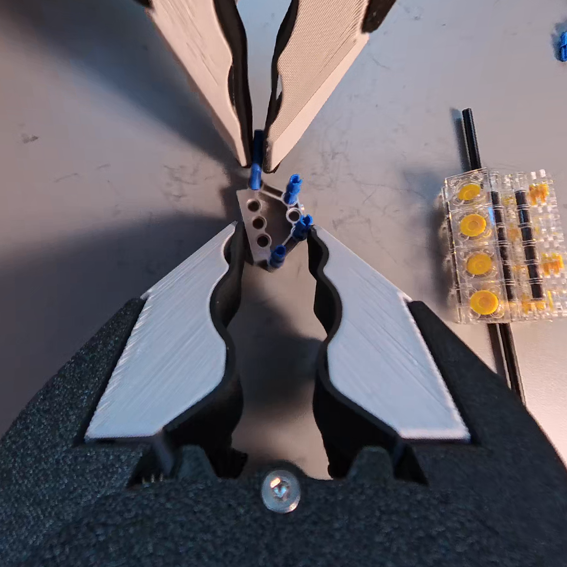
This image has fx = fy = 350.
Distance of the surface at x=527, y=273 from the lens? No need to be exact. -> Roughly 15 cm.
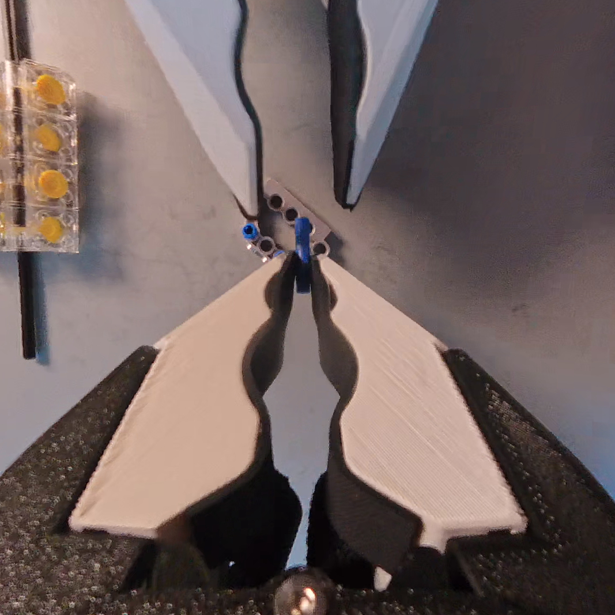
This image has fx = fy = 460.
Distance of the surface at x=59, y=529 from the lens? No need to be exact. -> Roughly 6 cm.
